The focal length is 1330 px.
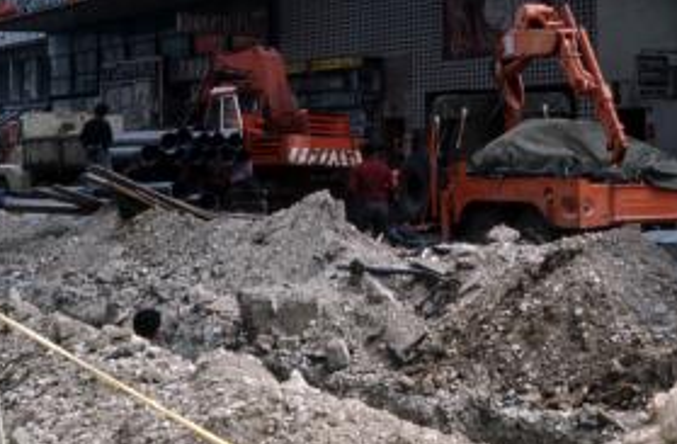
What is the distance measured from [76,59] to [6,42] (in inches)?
237

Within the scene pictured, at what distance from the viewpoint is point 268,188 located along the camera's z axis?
71.0ft

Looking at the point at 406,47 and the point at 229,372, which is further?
the point at 406,47

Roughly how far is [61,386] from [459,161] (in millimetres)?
9822

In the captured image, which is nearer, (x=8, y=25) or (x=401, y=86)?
(x=401, y=86)

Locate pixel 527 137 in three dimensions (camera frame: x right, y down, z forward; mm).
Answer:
(2246, -1005, 15715)

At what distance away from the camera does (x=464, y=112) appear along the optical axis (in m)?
17.8

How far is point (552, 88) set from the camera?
80.1ft

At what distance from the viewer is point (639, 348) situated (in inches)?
341

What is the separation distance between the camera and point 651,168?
15.5m

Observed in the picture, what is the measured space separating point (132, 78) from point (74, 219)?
21.7 metres

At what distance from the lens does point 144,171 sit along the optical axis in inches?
927

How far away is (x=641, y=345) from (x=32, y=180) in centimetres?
2220

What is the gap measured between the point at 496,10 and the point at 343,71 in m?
5.50

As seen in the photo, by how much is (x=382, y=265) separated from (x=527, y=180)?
381cm

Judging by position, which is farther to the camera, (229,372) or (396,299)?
(396,299)

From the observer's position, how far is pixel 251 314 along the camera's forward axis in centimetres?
1038

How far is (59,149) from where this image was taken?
29.0m

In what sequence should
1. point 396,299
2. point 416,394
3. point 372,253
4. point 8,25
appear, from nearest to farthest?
point 416,394
point 396,299
point 372,253
point 8,25

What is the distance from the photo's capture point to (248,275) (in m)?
13.4

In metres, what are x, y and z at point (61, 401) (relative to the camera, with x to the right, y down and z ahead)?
(-1.51, 0.97, 7.49)

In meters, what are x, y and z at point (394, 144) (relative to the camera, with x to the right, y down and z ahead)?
(1.08, -1.50, 25.79)

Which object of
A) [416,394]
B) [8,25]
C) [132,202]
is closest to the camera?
[416,394]
